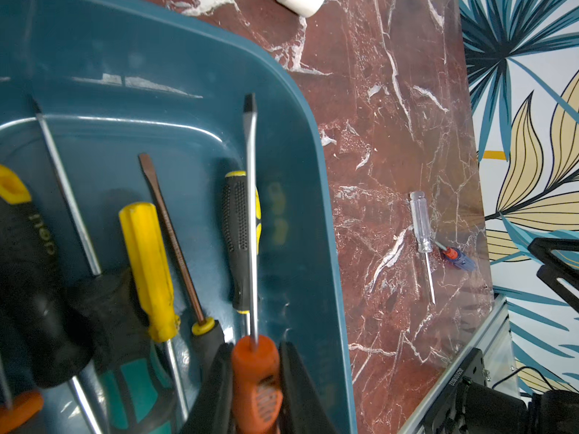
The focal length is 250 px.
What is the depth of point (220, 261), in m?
0.16
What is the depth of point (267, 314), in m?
0.17
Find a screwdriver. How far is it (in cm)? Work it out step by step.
Position in the image: (235, 221)
Edge pixels: (233, 171), (237, 312)
Size in the image = sqrt((237 - 233)^2 + (312 - 171)^2) = 141 px
Real size ≈ 8.3 cm
Distance from the camera = focal length * real size / size in the image = 250 * 8.3 / 141 = 14.7 cm
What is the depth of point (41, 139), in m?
0.11
